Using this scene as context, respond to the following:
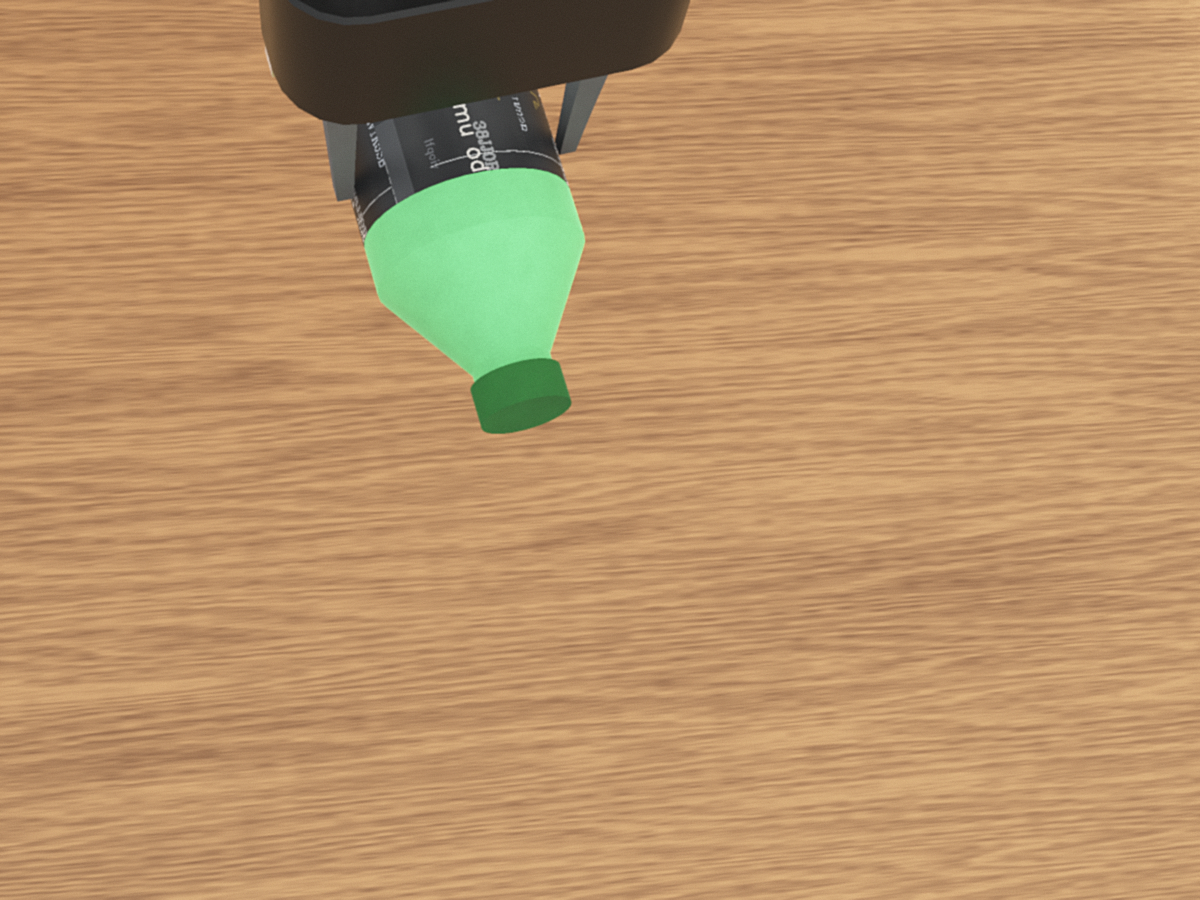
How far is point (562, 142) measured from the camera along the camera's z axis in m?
0.63

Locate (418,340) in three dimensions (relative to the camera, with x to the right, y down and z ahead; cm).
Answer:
(-13.9, -8.4, 147.8)

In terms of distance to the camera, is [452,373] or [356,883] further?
[452,373]

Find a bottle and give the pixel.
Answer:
(475, 245)

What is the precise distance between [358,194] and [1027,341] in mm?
1019

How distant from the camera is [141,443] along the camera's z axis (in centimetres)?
142.4

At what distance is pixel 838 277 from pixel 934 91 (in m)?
0.20

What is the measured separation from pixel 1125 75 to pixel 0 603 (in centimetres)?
101.0

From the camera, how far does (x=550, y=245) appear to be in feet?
1.99

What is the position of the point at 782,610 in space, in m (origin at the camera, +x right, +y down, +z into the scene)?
(0.137, 0.121, 1.449)

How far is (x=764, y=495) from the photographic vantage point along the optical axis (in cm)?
147.6

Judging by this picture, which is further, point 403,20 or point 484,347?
point 484,347

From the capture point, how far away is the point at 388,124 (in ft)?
1.99

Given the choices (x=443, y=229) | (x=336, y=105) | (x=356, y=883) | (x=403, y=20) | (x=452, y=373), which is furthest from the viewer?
(x=452, y=373)

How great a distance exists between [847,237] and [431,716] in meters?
0.51

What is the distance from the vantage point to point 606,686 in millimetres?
1412

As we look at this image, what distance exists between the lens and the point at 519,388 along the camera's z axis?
0.60 metres

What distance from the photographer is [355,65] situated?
1.622ft
